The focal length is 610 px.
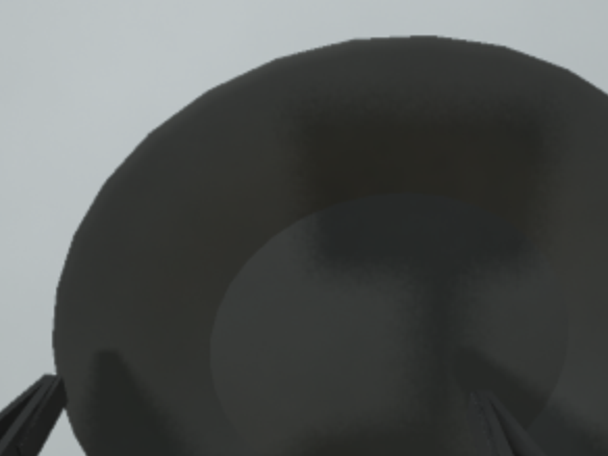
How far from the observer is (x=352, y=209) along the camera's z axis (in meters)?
0.14

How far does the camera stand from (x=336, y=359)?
0.16m

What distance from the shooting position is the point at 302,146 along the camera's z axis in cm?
12.8

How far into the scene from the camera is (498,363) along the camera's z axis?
0.16 m

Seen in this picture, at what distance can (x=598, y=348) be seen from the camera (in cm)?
15.2

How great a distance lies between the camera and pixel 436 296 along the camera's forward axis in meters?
0.15

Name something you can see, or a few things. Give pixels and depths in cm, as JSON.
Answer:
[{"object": "plate", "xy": [371, 307], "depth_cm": 15.2}]

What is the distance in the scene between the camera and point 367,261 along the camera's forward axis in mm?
147
